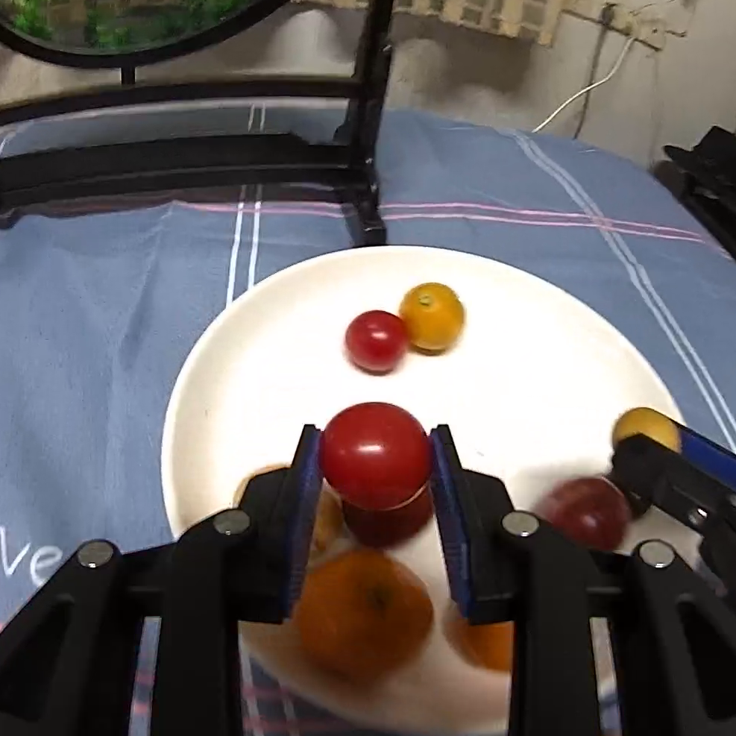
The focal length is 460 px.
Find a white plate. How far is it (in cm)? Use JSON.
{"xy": [537, 379], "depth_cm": 25.1}
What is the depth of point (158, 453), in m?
0.187
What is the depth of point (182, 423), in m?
0.172
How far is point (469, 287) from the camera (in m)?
0.277
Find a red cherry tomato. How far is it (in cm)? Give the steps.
Pixel: (375, 453)
Edge pixels: (321, 456), (430, 456)
Span in pixels = 430 − 321 = 109 px
True span ≈ 2.7 cm
Distance = focal length × true span / span in pixels = 460 × 2.7 / 109 = 11.4 cm
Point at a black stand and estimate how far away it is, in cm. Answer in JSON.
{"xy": [193, 164], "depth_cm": 30.3}
